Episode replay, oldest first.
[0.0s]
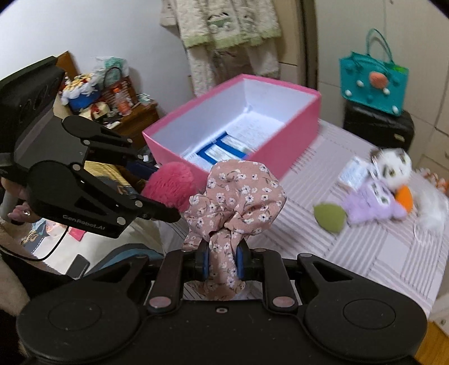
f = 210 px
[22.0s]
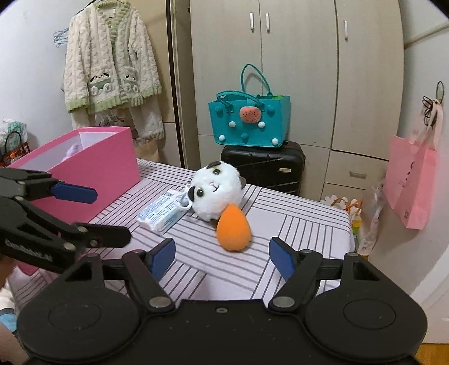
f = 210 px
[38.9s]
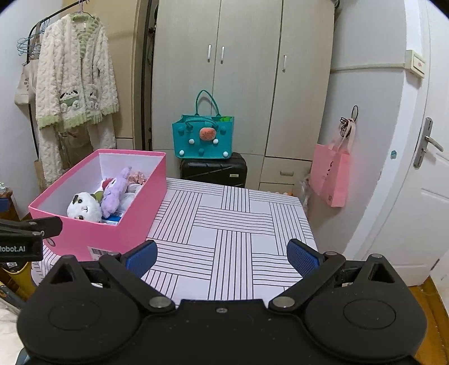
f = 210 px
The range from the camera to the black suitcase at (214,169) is 42in.
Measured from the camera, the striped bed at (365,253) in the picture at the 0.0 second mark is 10in away.
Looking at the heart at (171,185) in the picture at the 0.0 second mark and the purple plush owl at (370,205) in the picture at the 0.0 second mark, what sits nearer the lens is the heart.
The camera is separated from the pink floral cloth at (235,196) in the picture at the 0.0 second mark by 5in.
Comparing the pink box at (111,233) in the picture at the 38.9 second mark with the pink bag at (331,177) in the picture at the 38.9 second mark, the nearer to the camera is the pink box.
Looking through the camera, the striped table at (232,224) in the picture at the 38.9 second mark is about 18in away.
